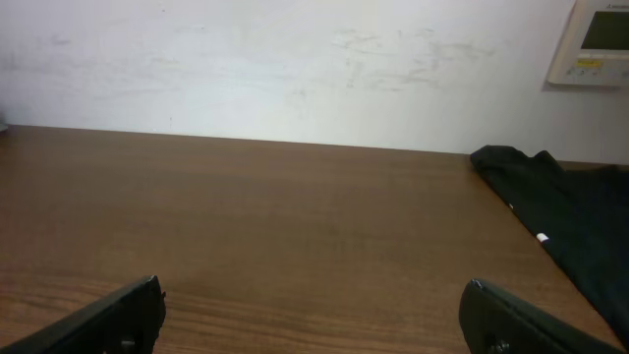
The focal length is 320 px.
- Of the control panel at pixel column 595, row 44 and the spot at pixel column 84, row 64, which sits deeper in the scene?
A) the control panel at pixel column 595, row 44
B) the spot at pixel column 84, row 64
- B
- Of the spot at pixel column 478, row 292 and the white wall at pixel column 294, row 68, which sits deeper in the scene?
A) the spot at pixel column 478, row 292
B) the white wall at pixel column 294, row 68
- B
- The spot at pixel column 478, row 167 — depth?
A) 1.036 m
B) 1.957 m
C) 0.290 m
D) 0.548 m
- D
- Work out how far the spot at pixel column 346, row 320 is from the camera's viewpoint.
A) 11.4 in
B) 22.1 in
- A
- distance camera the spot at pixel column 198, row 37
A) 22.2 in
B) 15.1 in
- A
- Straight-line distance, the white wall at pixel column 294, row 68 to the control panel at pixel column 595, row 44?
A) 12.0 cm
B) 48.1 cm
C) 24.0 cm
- B
